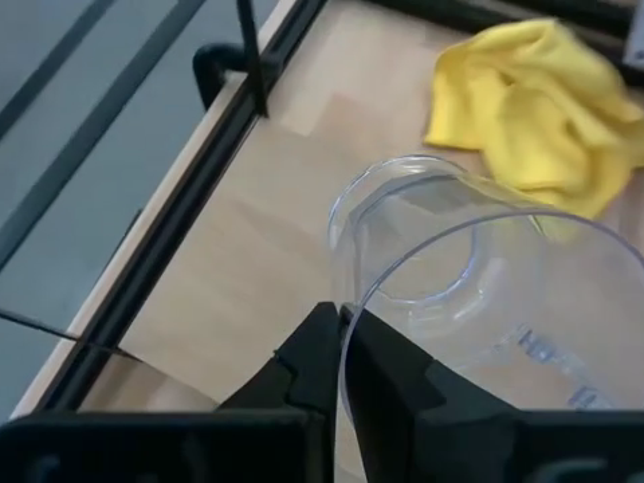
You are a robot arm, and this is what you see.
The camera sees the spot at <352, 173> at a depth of 12.8 in.
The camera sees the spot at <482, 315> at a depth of 6.1 in.
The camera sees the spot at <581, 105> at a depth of 13.4 in.
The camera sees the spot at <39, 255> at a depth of 49.3 in.
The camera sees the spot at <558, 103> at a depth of 13.5 in.
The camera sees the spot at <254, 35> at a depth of 10.5 in.
